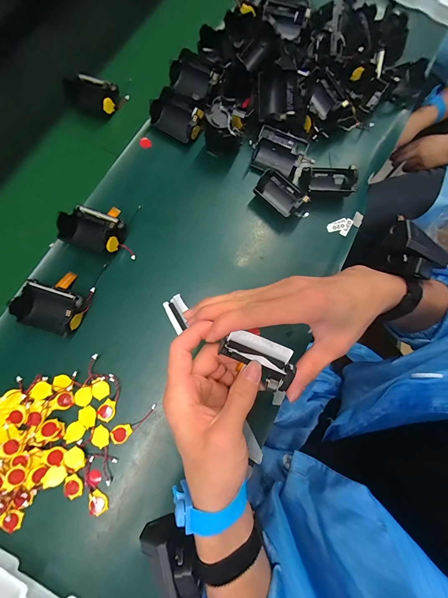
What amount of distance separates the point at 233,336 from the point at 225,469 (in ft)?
0.323

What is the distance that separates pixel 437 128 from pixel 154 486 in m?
0.893

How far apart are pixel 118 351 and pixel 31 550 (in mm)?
221

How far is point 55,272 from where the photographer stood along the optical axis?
0.369 m

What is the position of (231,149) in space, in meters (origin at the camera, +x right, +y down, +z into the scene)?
(0.012, -0.229, 0.434)

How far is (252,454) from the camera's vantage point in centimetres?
33.7

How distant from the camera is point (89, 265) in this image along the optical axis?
0.377 m

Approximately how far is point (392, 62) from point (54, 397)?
0.730 metres

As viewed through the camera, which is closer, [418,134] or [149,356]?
[149,356]

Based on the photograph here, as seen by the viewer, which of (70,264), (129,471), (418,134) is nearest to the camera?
(129,471)

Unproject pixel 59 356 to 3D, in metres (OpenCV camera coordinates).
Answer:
(-0.202, 0.071, 0.348)

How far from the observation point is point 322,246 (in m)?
0.408

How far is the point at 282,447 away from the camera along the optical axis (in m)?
0.421

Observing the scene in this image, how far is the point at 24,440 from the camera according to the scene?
314 mm

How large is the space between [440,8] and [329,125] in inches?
14.84

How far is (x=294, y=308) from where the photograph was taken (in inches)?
8.56

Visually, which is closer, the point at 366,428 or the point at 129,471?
the point at 366,428

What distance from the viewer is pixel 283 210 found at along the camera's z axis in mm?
405

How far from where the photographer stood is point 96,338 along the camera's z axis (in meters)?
0.354

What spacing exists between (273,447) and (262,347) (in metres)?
0.269

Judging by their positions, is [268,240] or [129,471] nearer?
[129,471]

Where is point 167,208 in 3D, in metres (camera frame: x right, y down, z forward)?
(-0.081, -0.131, 0.406)

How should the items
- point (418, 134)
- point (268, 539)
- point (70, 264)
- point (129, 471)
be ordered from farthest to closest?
point (418, 134) → point (70, 264) → point (129, 471) → point (268, 539)
